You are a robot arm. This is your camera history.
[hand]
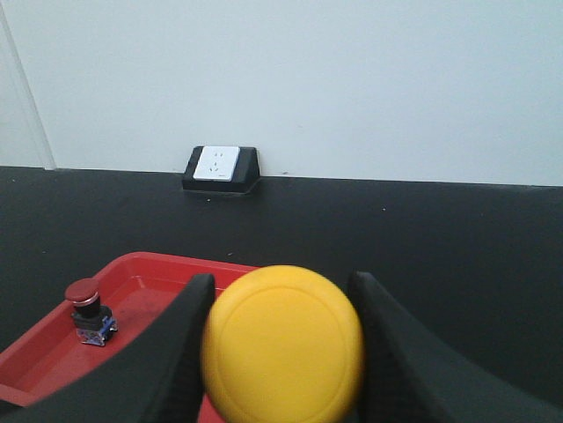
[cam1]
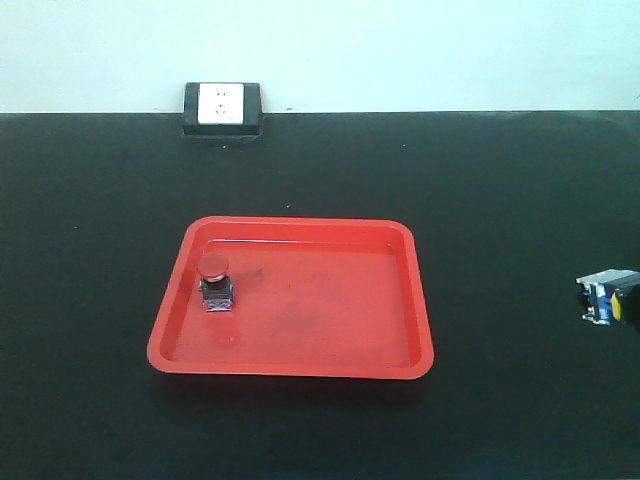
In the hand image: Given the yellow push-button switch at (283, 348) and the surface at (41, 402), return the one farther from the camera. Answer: the yellow push-button switch at (283, 348)
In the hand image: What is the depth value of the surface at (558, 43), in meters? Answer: 0.697 metres
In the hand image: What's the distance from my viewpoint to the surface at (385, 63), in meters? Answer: 0.785 metres
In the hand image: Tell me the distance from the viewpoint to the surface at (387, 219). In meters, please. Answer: 0.740 metres
